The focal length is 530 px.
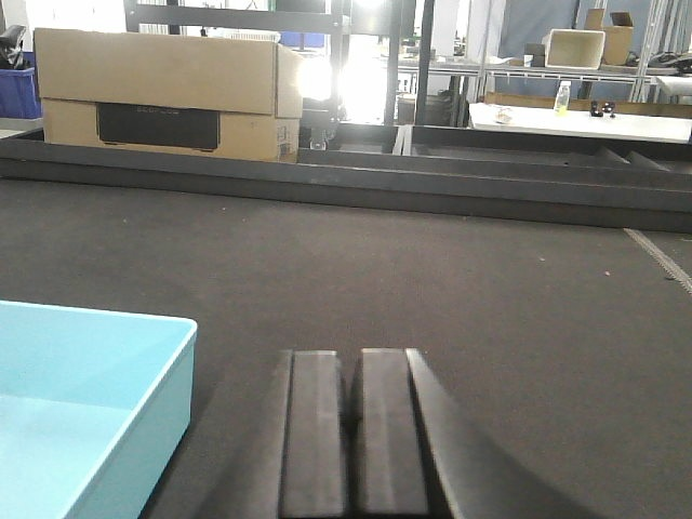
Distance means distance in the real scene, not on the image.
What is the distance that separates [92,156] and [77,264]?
349mm

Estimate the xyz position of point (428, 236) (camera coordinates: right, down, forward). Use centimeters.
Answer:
(14.1, -0.9, 90.6)

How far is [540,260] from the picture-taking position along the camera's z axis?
32.94 inches

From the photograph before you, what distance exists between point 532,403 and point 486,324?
5.54 inches

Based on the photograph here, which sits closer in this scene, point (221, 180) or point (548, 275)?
point (548, 275)

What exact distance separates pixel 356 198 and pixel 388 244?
0.544 ft

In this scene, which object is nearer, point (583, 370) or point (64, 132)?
point (583, 370)

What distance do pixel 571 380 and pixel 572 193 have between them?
48.6cm

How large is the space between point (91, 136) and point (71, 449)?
2.492 feet

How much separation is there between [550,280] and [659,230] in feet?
1.14

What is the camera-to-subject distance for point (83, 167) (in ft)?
3.43

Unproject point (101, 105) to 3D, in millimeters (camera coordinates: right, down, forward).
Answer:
(-458, -256, 1010)

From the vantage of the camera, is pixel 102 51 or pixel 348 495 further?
pixel 102 51

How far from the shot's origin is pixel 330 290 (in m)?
0.72

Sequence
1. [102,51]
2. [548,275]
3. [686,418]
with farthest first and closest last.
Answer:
[102,51], [548,275], [686,418]

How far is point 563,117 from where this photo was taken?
2182 mm

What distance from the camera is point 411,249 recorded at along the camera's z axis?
0.85m

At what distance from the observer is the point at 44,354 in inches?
18.30

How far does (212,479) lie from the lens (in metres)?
0.41

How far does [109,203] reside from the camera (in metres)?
0.98

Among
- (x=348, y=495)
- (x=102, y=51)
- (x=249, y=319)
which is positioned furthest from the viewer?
(x=102, y=51)

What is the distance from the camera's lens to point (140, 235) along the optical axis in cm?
85.4

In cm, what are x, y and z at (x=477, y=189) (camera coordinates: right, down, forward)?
(23.8, -9.4, 96.7)
